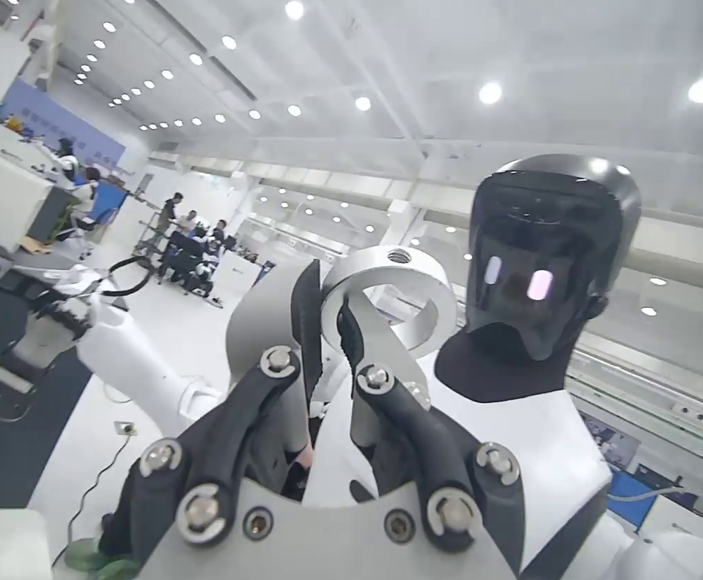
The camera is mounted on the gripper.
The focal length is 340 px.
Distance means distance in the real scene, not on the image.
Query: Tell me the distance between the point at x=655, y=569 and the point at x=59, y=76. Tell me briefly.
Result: Looks like 9.58 meters.
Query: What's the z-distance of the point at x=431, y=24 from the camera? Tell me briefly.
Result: It's 3.61 meters away.
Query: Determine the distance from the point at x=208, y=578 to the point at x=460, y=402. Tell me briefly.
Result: ~0.34 meters
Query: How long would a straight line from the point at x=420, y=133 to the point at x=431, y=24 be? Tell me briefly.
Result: Close to 1.79 meters.
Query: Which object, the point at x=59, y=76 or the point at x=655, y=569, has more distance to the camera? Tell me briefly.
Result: The point at x=59, y=76 is deeper.
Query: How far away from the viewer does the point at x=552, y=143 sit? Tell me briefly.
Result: Estimated at 4.46 meters.
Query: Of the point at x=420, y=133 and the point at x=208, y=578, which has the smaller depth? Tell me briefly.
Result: Looks like the point at x=208, y=578.
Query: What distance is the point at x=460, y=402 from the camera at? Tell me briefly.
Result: It's roughly 0.35 meters from the lens.
